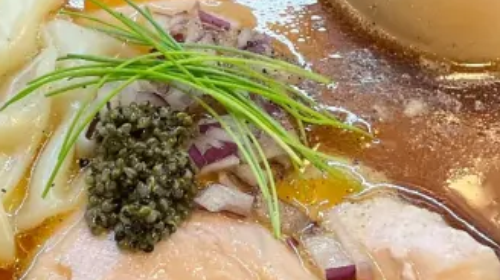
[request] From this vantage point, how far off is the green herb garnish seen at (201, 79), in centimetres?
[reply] It's 29.5cm away.
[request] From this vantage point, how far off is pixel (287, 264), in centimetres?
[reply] It's 29.1cm away.
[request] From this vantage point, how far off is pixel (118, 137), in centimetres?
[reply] It's 29.0cm away.
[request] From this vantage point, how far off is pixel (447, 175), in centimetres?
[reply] It's 30.9cm away.
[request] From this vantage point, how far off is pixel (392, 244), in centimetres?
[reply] It's 29.3cm away.
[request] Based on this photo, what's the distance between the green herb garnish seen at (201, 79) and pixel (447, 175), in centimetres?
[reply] roughly 5.8cm
